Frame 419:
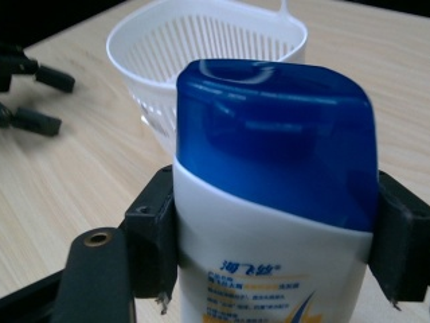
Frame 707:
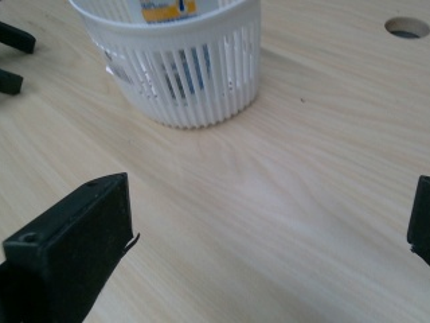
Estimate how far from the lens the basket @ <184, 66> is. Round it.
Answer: Approximately 21 cm.
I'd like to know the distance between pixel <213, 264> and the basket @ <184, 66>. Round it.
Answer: Approximately 14 cm.
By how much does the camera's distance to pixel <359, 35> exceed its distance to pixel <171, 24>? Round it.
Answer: Approximately 14 cm.
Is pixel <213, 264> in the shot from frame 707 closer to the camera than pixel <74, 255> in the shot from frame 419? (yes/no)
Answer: No.
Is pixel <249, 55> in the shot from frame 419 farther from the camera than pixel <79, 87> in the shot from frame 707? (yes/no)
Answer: No.
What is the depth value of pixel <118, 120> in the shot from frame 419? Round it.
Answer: Approximately 33 cm.
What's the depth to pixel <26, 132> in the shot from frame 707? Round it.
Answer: Approximately 30 cm.
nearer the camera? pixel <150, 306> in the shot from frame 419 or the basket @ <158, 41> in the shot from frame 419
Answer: Pixel <150, 306> in the shot from frame 419.
